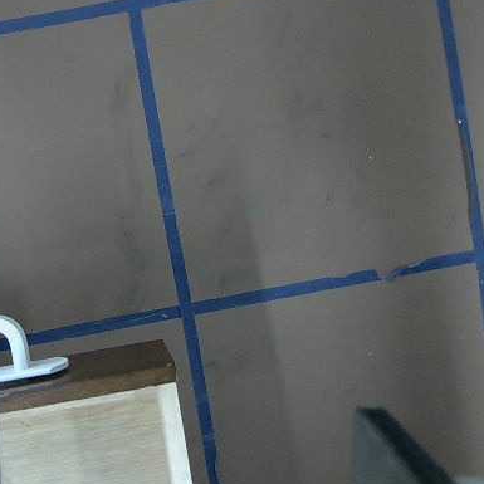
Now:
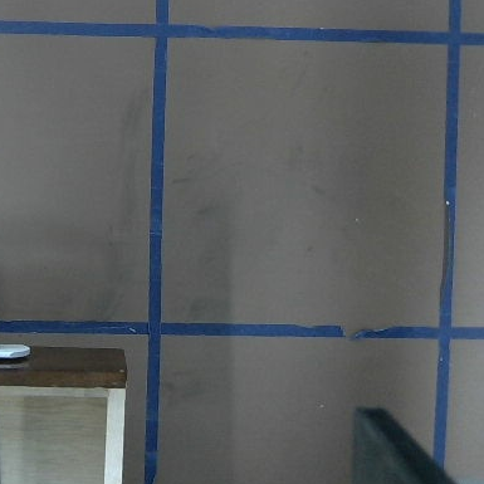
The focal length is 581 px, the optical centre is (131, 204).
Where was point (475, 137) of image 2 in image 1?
[475, 49]
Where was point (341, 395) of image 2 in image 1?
[388, 338]
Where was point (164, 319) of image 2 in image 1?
[194, 299]
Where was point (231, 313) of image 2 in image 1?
[261, 279]
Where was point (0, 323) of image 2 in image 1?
[31, 337]
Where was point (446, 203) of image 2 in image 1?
[459, 122]
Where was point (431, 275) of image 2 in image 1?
[457, 199]
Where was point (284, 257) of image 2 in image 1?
[304, 210]
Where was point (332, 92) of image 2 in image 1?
[320, 32]
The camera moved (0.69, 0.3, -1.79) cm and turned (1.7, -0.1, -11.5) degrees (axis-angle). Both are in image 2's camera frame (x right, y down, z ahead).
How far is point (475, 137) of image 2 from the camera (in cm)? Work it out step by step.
Match in image 1: (475, 49)
Lens distortion: small
Corrected for the turn = (475, 49) rotated by (-1.7, 0.1, 11.5) degrees = (497, 138)
Parallax in x = 497 − 475 = 22 px
Pixels from centre = 497 − 131 = 366 px
Depth = (focal length × move right − pixels from centre × move ahead) / parallax = (581 × 0.69 − 366 × (-1.79)) / 22 = (400.89 − (-655.14)) / 22 = 1056.03 / 22 = 48.0 cm
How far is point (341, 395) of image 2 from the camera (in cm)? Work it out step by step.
Match in image 1: (388, 338)
Lens distortion: small
Corrected for the turn = (388, 338) rotated by (-1.7, 0.1, 11.5) degrees = (358, 406)
Parallax in x = 358 − 341 = 17 px
Pixels from centre = 358 − 131 = 227 px
Depth = (focal length × move right − pixels from centre × move ahead) / parallax = (581 × 0.69 − 227 × (-1.79)) / 17 = (400.89 − (-406.33)) / 17 = 807.22 / 17 = 47.5 cm
